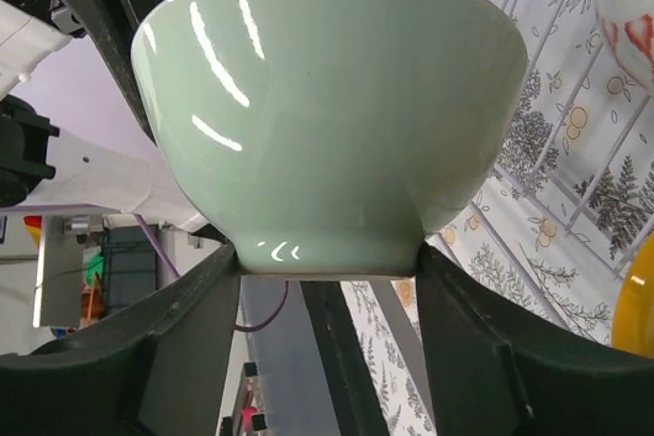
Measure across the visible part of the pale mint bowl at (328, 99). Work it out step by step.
Real size: about 9.7 cm
Edge pixels: (149, 119), (509, 119)
Size in the image = 509 - 149 = 360 px
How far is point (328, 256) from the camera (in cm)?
12.3
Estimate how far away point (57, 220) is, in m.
1.059
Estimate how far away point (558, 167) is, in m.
0.255
